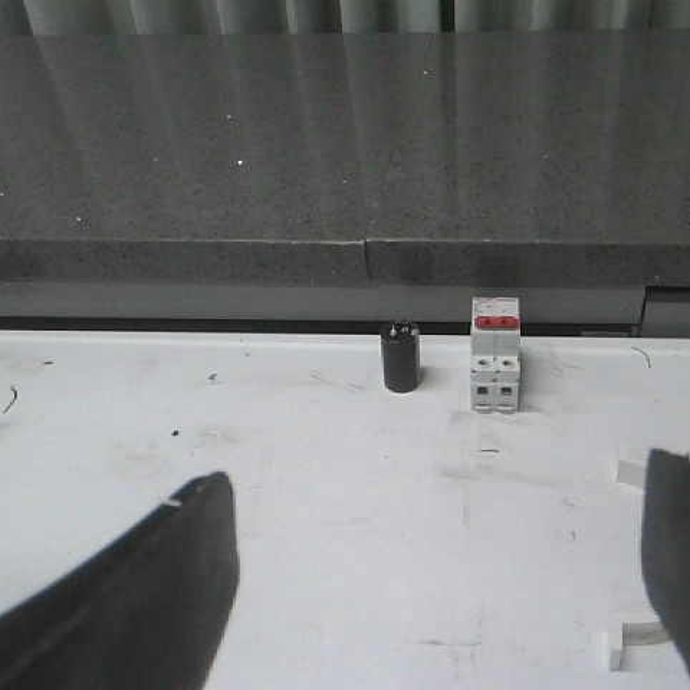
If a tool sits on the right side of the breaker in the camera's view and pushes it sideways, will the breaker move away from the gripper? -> no
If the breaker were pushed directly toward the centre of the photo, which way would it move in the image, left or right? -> left
